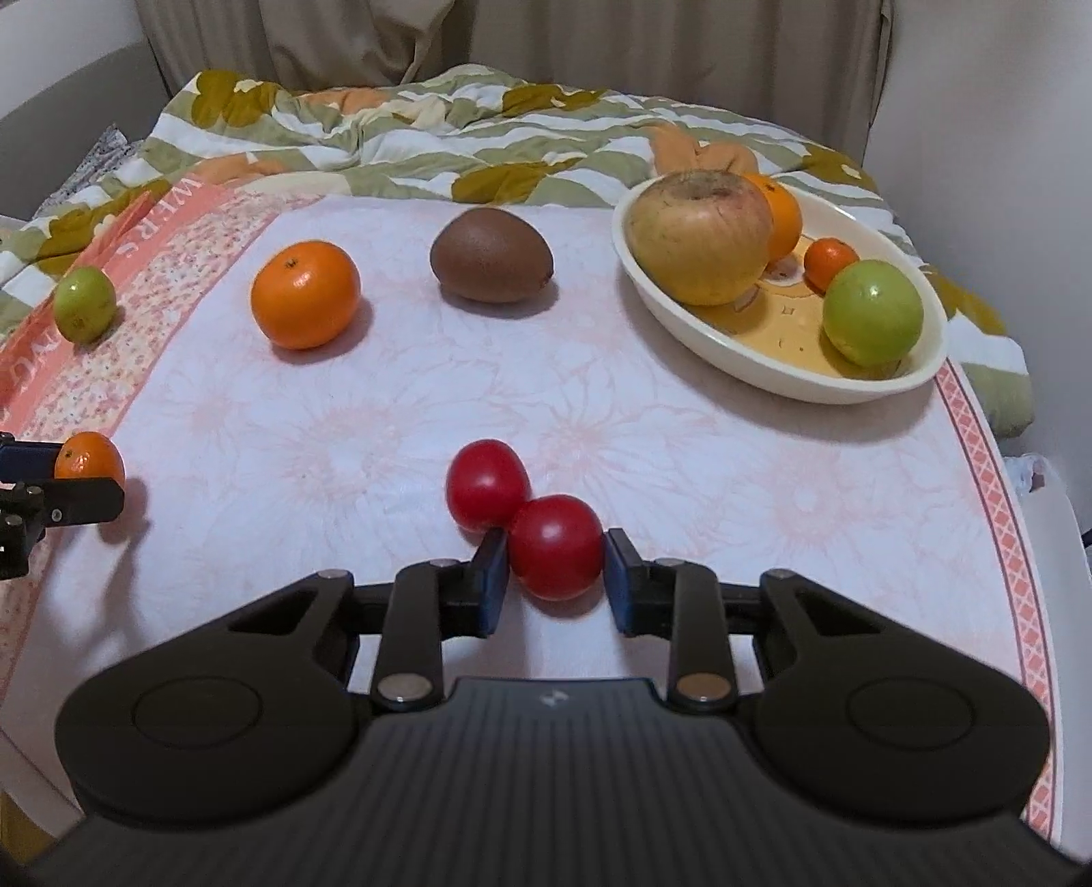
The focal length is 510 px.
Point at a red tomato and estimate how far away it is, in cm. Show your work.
Position in the image: (555, 537)
Endpoints: (556, 495), (556, 600)
Apparent size = 600 - 495 = 105 px
Real size ~ 3.0 cm
Distance = focal length * real size / apparent size = 510 * 3.0 / 105 = 14.6 cm
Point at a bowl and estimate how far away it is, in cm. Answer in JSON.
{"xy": [824, 220], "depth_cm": 29.8}
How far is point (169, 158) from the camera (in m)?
0.774
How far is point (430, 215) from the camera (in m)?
0.322
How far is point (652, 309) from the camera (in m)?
0.228
